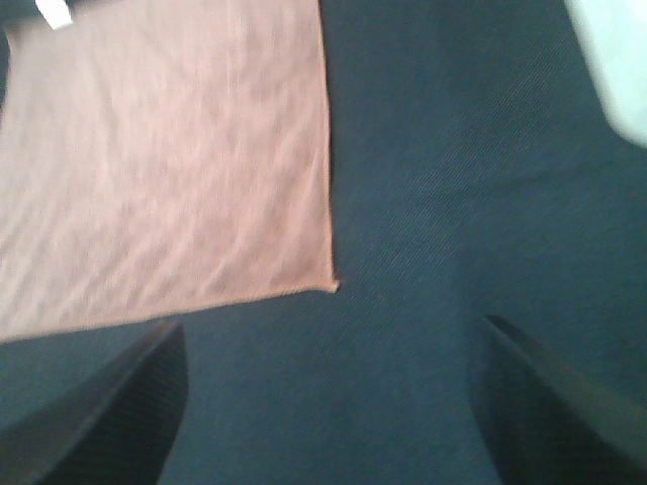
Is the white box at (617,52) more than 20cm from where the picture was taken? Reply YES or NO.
YES
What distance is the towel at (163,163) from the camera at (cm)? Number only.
40
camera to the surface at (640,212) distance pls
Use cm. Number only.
28
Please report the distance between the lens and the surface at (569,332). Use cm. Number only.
27
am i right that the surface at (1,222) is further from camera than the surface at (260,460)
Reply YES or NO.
YES
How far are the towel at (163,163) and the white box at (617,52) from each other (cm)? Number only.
32
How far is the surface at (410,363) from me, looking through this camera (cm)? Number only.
29
